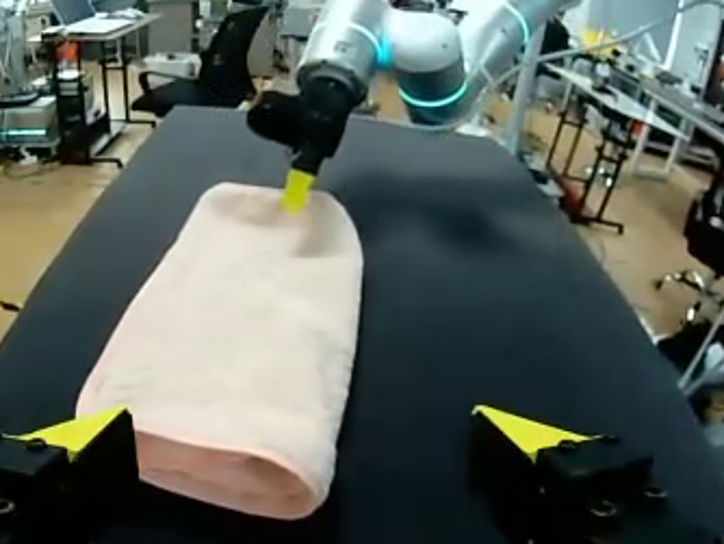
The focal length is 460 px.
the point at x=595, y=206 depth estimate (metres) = 2.55
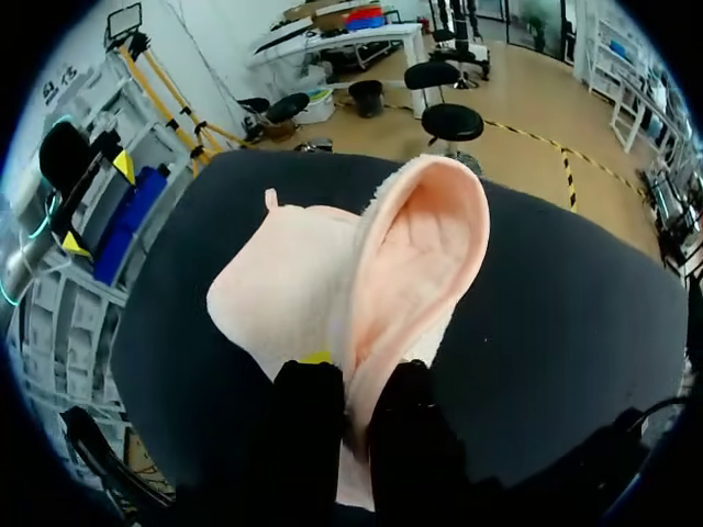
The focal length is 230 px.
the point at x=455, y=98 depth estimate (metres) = 1.50
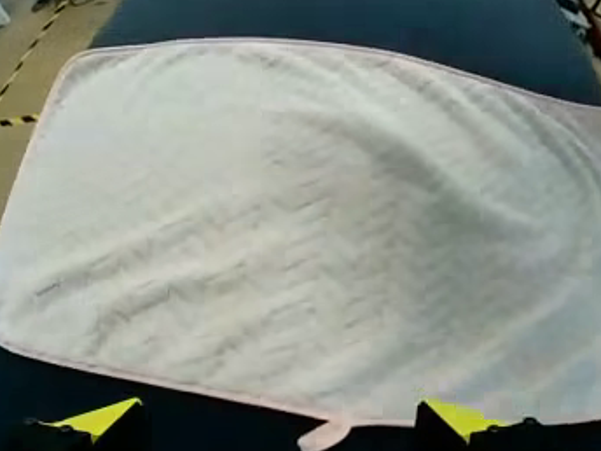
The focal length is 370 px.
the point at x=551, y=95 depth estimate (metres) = 0.34
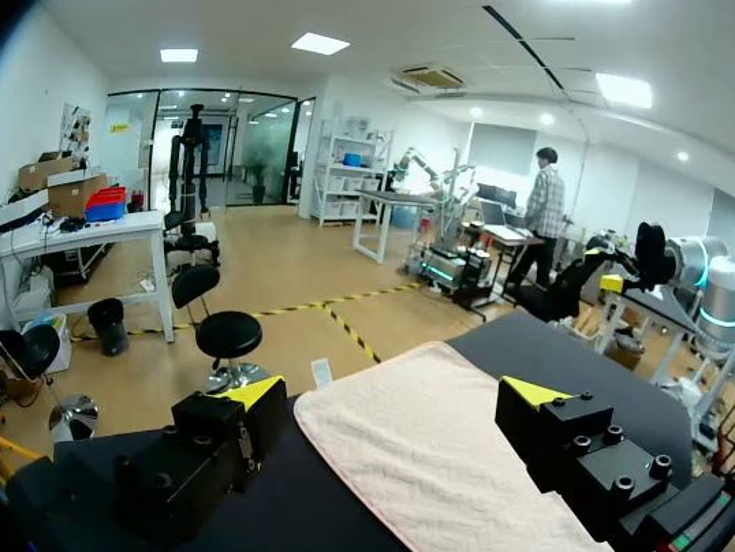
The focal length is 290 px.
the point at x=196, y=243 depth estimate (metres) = 2.04
